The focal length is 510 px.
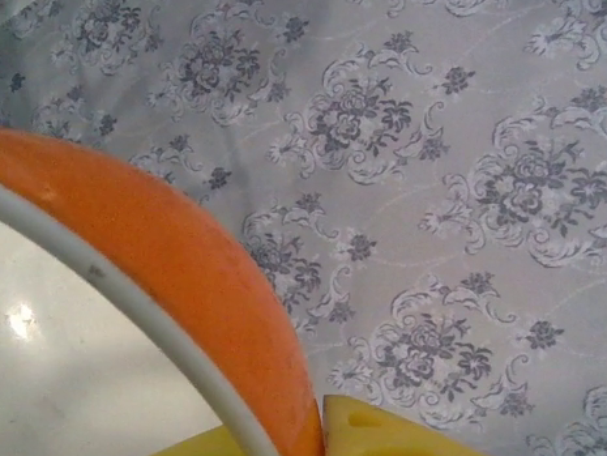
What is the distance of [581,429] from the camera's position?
204 millimetres

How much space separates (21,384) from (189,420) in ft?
0.146

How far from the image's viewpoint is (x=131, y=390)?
12.6cm

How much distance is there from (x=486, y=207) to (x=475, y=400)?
8.4 centimetres

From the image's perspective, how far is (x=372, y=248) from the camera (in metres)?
0.240

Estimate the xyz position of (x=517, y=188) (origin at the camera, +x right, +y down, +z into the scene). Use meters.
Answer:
(0.091, -0.017, 0.216)

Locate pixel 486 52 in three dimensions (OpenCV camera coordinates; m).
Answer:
(0.080, -0.076, 0.222)

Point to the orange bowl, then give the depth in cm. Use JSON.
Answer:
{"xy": [180, 259], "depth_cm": 6.6}

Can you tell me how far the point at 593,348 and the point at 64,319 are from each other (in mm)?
194

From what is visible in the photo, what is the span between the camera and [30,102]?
33.2 centimetres

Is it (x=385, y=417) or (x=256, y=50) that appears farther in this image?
(x=256, y=50)

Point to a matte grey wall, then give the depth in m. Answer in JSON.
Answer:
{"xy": [507, 180], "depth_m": 0.218}

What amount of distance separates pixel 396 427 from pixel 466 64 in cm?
18.9

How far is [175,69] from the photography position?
0.943 feet

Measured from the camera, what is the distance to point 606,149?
8.02 inches

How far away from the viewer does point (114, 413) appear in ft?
0.420

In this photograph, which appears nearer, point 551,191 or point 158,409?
point 158,409

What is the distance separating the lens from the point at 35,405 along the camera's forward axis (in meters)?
0.127
